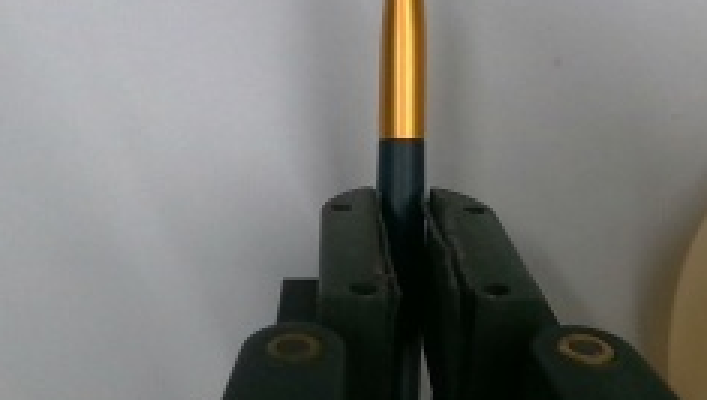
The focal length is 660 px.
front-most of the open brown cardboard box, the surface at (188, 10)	can't see any open brown cardboard box
